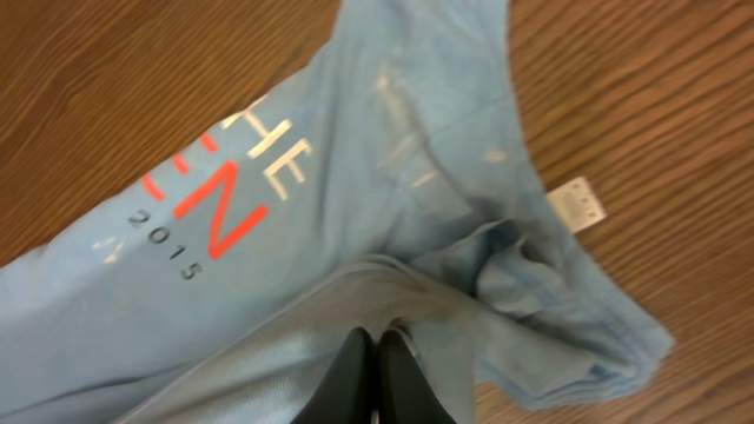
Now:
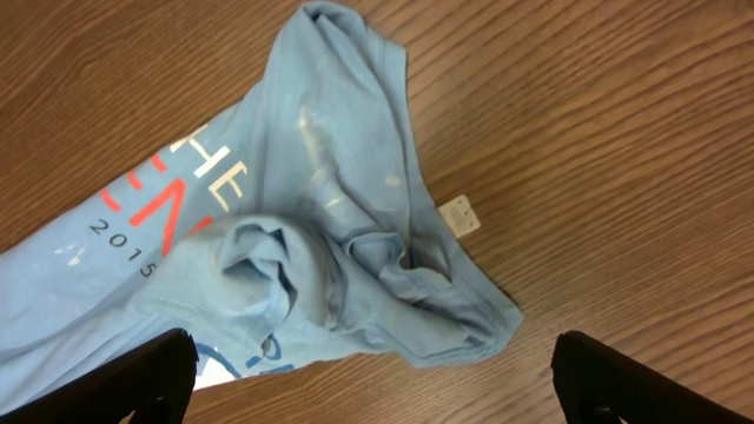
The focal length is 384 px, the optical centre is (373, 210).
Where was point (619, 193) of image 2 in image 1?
[700, 175]
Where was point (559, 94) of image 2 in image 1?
[602, 60]
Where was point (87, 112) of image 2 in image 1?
[75, 145]
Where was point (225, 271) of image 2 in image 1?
moved
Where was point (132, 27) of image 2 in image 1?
[115, 51]
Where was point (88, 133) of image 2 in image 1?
[77, 168]
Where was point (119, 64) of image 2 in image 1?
[104, 91]
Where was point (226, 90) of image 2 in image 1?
[214, 104]
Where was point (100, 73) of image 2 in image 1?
[86, 103]
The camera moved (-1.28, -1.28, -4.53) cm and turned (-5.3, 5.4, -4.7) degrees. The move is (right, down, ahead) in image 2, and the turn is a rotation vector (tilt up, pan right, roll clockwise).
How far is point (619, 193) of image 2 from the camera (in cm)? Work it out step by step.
Match in image 1: (700, 175)
Lens distortion: small
Without the rotation = (700, 175) rotated by (5.3, -5.4, 4.7) degrees = (648, 167)
Shift in x = 648 - 619 = 29 px
Pixels from centre = 648 - 373 = 275 px
Depth = (focal length * move right - pixels from centre * move ahead) / shift = (384 * (-1.28) - 275 * (-4.53)) / 29 = (-491.52 - (-1245.75)) / 29 = 754.23 / 29 = 26.0 cm
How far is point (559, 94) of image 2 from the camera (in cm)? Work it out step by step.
Match in image 1: (602, 60)
Lens distortion: small
Without the rotation = (602, 60) rotated by (5.3, -5.4, 4.7) degrees = (575, 44)
Shift in y = 44 - 94 = -50 px
Pixels from centre = 44 - 210 = -166 px
Depth = (focal length * move down - pixels from centre * move ahead) / shift = (384 * (-1.28) - (-166) * (-4.53)) / (-50) = (-491.52 - 751.98) / (-50) = -1243.5 / (-50) = 24.9 cm
